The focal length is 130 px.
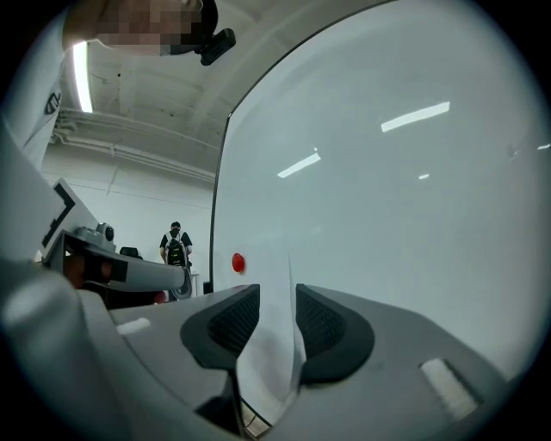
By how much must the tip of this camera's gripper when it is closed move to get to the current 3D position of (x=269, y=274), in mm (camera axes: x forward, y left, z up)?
(44, 0, -14)

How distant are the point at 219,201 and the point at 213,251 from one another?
123mm

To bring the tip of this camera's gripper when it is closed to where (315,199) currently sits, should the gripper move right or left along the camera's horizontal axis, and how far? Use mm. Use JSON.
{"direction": "right", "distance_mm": 44}

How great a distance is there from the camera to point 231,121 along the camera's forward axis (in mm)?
361

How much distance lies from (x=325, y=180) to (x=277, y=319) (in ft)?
0.527

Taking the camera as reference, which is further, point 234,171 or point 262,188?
point 234,171

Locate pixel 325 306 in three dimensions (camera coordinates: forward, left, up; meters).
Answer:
(0.068, -0.030, -0.053)

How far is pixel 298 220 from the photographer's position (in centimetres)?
13.0

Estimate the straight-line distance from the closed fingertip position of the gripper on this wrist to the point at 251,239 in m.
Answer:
0.089

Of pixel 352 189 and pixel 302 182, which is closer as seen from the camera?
pixel 352 189

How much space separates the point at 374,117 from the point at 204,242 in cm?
312.4

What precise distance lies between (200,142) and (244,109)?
2.860 metres

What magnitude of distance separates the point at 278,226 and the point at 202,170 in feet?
10.054

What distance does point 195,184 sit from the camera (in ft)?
8.885

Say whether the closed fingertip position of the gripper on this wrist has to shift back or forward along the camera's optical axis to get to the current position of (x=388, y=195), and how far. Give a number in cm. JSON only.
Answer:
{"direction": "back", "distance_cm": 3.3}

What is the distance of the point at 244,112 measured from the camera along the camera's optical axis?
11.48 inches

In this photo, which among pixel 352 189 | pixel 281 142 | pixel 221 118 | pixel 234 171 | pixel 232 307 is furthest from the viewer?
pixel 221 118

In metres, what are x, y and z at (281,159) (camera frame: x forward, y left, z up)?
(0.160, -0.007, 0.077)

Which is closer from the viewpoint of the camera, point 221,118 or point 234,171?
point 234,171

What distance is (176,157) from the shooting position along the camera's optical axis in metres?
2.166

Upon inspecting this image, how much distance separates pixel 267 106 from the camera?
20.8 centimetres

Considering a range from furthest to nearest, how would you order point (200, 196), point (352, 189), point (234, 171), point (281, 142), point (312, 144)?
point (200, 196)
point (234, 171)
point (281, 142)
point (312, 144)
point (352, 189)

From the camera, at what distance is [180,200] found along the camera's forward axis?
8.059 ft

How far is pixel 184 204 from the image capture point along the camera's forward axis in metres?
2.508

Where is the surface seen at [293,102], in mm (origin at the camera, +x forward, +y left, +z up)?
(156, -26, 176)

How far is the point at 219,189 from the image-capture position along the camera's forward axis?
0.320 meters

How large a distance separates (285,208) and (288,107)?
0.523ft
